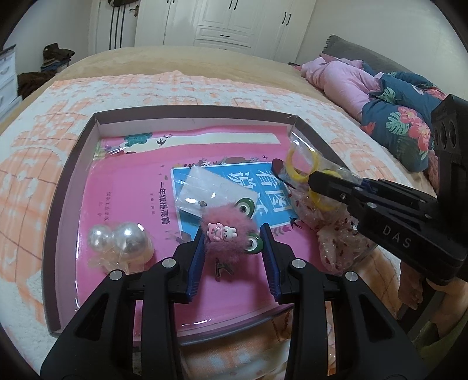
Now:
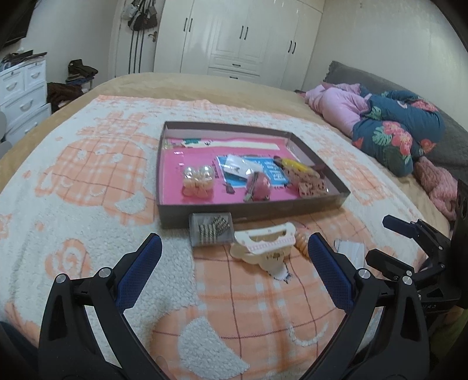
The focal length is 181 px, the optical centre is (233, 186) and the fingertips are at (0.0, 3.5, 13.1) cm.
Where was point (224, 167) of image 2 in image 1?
[178, 199]
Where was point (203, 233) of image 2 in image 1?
out of view
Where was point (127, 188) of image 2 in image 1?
[37, 249]
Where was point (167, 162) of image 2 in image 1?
[89, 190]
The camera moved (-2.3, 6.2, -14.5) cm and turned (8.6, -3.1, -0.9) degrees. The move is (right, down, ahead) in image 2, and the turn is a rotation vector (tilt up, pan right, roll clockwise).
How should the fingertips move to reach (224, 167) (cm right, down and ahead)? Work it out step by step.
Same point in image 1: (178, 199)
Lens distortion: small
Without the rotation = (178, 199) rotated by (-8.6, 3.1, 0.9) degrees = (187, 226)
Shift in y = 226 - 167 = 59 px
Pixels from centre = 226 - 186 = 40 px
Depth = (focal length * move down - pixels from centre * move ahead) / shift = (181 * 6.2 - 40 * (-14.5)) / 59 = (1122.2 - (-580)) / 59 = 1702.2 / 59 = 28.9 cm
Right of the camera = (x - centre x) * depth / focal length = (224 - 233) * 28.9 / 181 = -1.4 cm
Down from the camera = (y - centre y) * depth / focal length = (167 - 186) * 28.9 / 181 = -3.0 cm
From the fingertips = (right, down, depth) - fingertips = (-1.4, -3.0, 28.9) - (0.0, 3.5, 13.1) = (-1.4, -6.5, 15.8) cm
Between the fingers? no
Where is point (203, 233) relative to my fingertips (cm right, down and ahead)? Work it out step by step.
Same point in image 1: out of view, so can't triangulate
Depth by eye: about 17.0 cm
Right of the camera: about -3.0 cm
Down from the camera: about 4.6 cm
From the fingertips = (right, down, depth) - fingertips = (-3.0, 4.6, 17.0) - (0.0, 3.5, 13.1) = (-3.0, 1.1, 3.9) cm
Between the fingers? no
